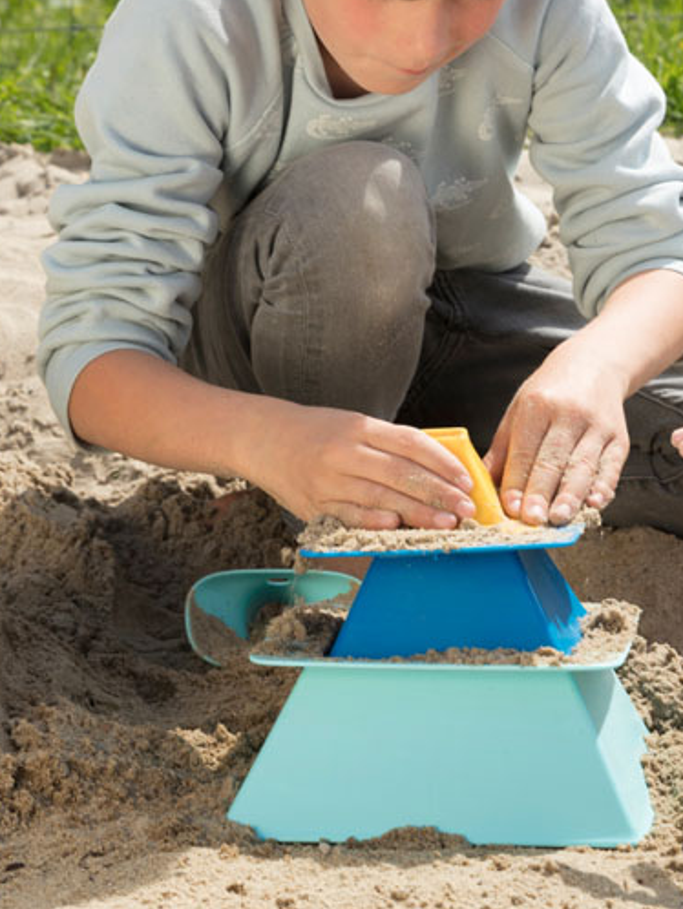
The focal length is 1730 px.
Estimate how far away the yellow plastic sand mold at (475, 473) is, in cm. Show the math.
Edge pixels: (443, 428), (499, 524)
True size ≈ 10.8 cm
Apparent size = √((499 − 443)² + (524 − 428)²) = 111 px
Depth = focal length × true size / apparent size = 1730 × 10.8 / 111 = 168.3 cm
